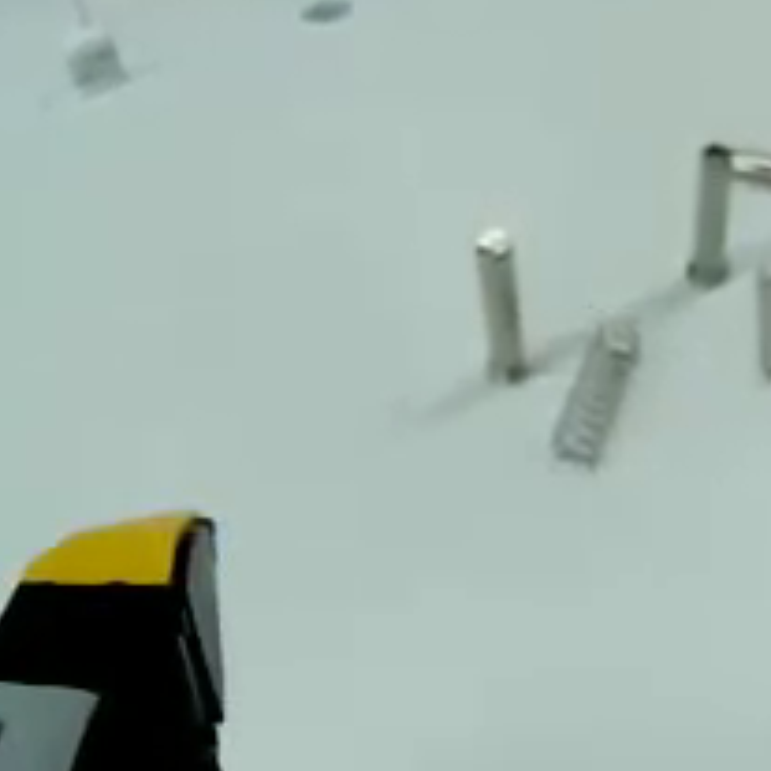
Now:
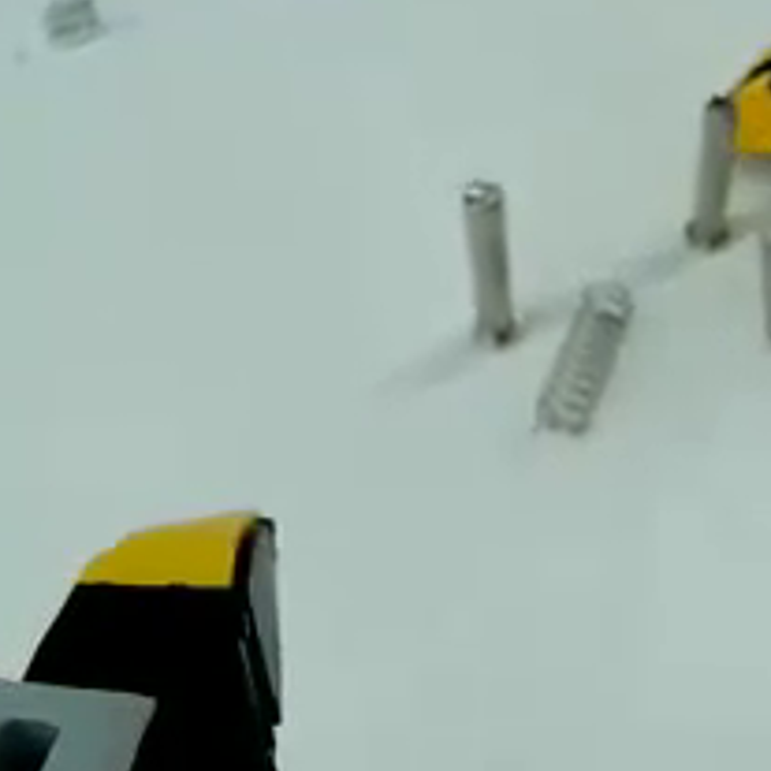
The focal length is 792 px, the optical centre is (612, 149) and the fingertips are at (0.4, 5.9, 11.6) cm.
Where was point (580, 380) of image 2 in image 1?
[591, 415]
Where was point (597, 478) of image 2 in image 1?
[610, 508]
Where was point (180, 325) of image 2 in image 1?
[207, 368]
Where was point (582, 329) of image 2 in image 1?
[593, 367]
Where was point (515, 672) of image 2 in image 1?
[530, 686]
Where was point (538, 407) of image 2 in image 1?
[552, 442]
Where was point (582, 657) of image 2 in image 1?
[594, 671]
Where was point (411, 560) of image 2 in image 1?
[431, 584]
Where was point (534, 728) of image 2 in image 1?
[546, 737]
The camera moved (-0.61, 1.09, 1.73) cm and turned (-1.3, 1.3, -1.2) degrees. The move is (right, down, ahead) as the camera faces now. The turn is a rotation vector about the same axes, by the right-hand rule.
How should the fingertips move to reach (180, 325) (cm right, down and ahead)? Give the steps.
In image 1: (207, 368)
Lens distortion: too large to triangulate
Depth ≈ 24.4 cm
Right of the camera ≈ -15.2 cm
Down from the camera ≈ 6.2 cm
Offset = (right, down, depth) - fingertips = (-15.2, 6.2, 24.4) - (0.4, 5.9, 11.6) = (-15.6, 0.3, 12.8) cm
Between the fingers? no
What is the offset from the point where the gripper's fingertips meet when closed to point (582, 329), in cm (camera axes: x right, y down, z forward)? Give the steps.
In image 1: (593, 367)
Lens distortion: too large to triangulate
Depth ≈ 25.3 cm
Right of the camera ≈ -0.9 cm
Down from the camera ≈ 5.9 cm
Offset = (right, down, depth) - fingertips = (-0.9, 5.9, 25.3) - (0.4, 5.9, 11.6) = (-1.3, 0.0, 13.7) cm
Between the fingers? no
